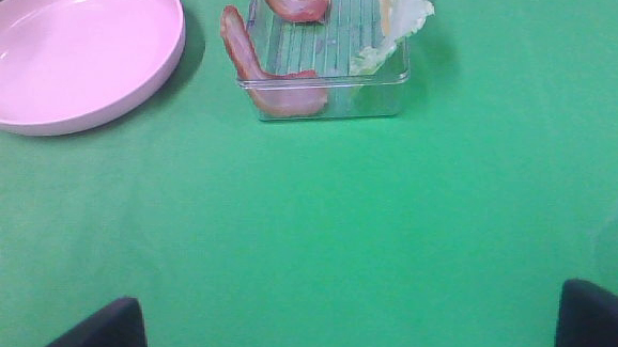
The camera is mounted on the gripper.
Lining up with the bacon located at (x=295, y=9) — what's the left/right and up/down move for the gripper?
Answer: 3.5 cm to the left, then 4.9 cm up
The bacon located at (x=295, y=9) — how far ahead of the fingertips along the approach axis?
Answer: 43.1 cm
